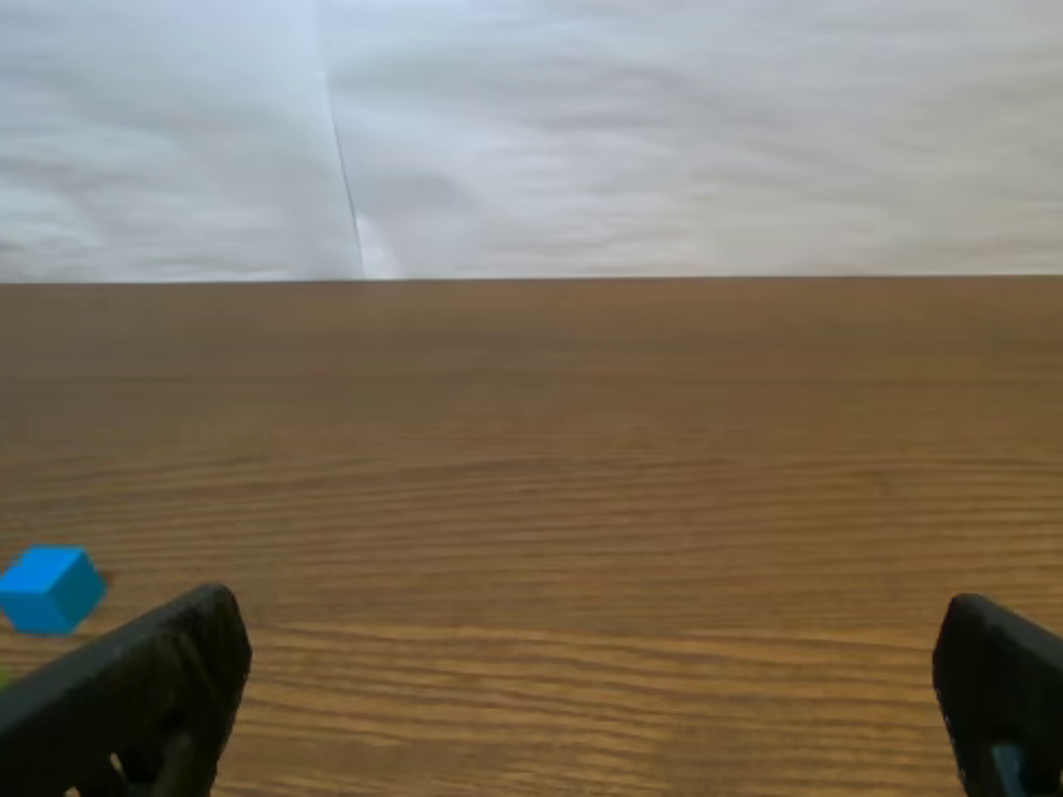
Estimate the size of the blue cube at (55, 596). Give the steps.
True span ≈ 4.1 cm
Opposite edges: (17, 557), (81, 622)
Span in pixels = √((81 - 17)² + (622 - 557)²) = 91 px
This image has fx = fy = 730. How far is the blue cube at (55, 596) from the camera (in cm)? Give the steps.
Distance = focal length × true span / span in pixels = 730 × 4.1 / 91 = 32.9 cm
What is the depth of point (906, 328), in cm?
53.9
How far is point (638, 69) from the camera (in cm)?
54.3
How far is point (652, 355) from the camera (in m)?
0.52
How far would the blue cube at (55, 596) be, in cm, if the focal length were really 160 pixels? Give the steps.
Distance = focal length × true span / span in pixels = 160 × 4.1 / 91 = 7.2 cm
